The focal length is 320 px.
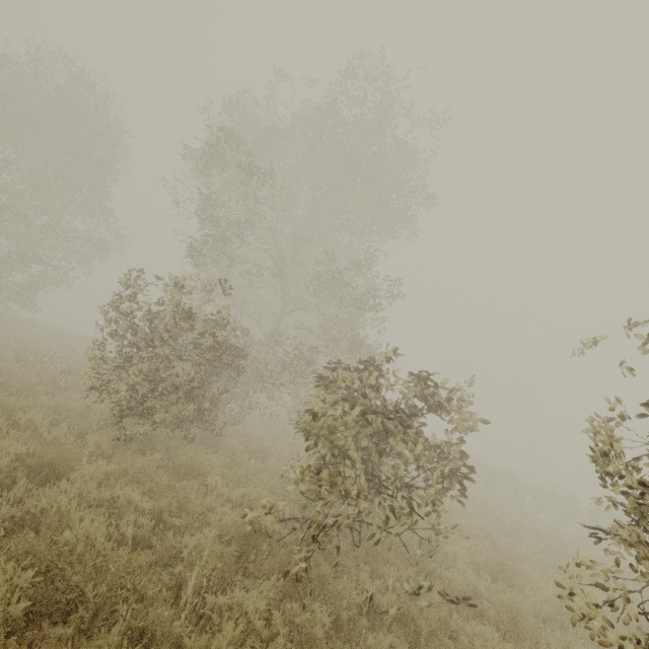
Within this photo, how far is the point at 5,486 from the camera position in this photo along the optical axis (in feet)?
14.5

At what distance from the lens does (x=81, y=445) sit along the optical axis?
22.3 ft

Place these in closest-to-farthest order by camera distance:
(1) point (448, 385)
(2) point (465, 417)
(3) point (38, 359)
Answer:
(2) point (465, 417), (3) point (38, 359), (1) point (448, 385)

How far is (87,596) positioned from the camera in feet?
9.07

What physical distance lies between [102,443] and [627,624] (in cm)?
773

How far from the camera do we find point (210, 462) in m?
7.38

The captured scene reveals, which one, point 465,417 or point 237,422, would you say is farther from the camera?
point 237,422

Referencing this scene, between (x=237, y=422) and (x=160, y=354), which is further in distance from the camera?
(x=237, y=422)

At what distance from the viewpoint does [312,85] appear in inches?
622

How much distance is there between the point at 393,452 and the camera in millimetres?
4797

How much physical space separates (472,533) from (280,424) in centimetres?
989

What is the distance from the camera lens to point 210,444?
905cm

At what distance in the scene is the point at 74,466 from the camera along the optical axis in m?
4.83

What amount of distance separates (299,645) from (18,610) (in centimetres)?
246

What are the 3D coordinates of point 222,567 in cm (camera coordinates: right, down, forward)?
(-122, 290, 387)

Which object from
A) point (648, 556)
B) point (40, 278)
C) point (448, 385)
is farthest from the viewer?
point (448, 385)

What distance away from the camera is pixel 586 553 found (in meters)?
10.8

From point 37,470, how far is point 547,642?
25.8ft

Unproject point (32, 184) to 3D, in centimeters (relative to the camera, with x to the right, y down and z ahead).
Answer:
(-1593, -768, 1773)

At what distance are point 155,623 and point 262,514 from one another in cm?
208

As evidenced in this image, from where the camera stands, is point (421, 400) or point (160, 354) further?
point (160, 354)

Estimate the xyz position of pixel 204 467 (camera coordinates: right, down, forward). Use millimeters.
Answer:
(-2471, 2950, 6672)
